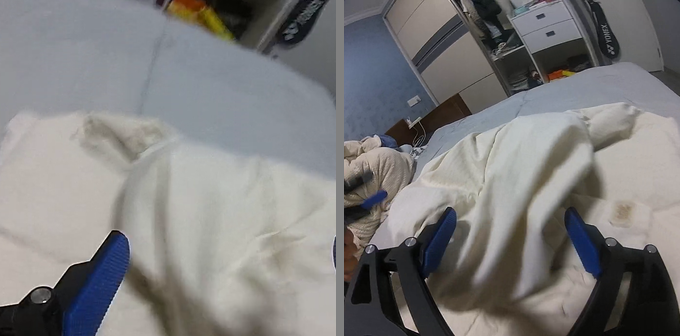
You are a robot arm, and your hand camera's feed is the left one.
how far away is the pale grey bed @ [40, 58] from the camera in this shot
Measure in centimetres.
44.4 centimetres
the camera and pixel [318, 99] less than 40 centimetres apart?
No
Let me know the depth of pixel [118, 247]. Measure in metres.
0.107 metres
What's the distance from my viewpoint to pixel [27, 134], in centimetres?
28.6 centimetres
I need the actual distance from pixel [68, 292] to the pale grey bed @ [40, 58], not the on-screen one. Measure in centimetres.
46.2 centimetres
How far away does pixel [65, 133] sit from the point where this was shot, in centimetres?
31.4 centimetres
